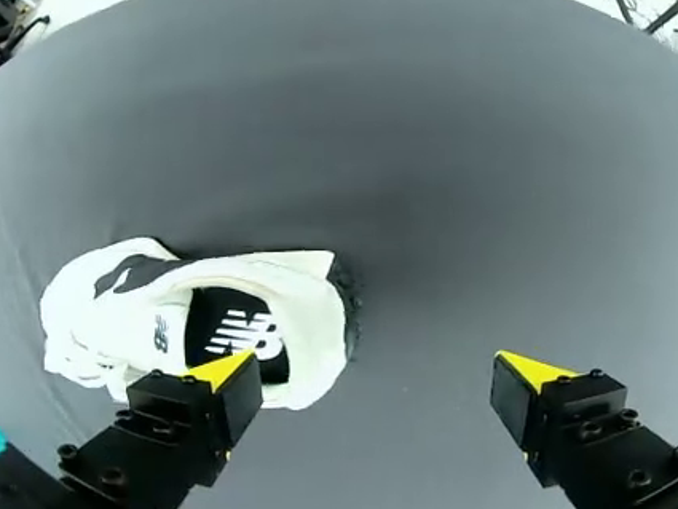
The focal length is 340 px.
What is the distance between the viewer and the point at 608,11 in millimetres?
879

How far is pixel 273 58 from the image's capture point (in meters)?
0.24

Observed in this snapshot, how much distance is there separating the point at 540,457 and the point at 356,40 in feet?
0.95

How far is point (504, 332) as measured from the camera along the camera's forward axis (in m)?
0.23

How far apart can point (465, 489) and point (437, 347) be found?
0.500ft

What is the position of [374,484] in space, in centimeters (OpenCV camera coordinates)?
(2.4, 20.3, 24.6)

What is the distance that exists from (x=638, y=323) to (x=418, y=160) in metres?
0.27

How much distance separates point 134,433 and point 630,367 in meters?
0.37

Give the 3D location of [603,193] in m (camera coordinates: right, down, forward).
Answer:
(0.229, -0.050, 0.224)

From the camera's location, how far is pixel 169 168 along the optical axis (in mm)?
253

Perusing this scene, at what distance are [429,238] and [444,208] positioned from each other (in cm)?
2.5

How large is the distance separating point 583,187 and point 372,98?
19.2cm

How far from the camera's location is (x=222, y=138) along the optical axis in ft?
0.81

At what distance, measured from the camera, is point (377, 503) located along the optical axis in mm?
246

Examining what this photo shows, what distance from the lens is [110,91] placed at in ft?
0.85

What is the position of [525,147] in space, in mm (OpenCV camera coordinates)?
(148, -84, 229)

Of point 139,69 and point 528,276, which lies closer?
point 528,276

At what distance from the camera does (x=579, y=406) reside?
6.2 cm

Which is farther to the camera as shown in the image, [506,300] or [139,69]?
[139,69]

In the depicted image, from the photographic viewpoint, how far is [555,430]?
0.06 metres
